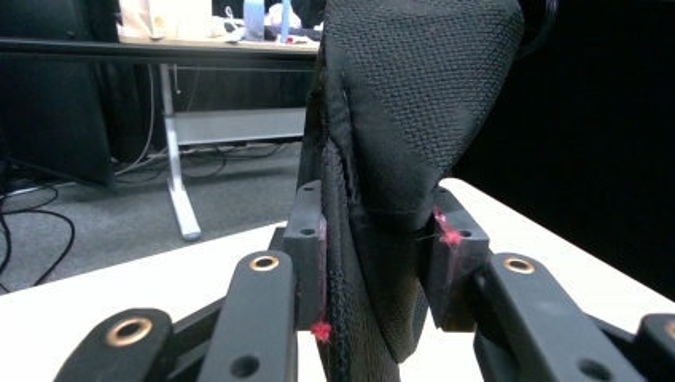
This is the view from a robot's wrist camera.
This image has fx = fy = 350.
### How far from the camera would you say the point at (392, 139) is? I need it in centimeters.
~8.8 cm

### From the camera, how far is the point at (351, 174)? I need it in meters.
~0.091 m

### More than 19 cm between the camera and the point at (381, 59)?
No

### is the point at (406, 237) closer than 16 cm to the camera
Yes

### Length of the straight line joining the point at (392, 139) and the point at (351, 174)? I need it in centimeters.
~1.4 cm

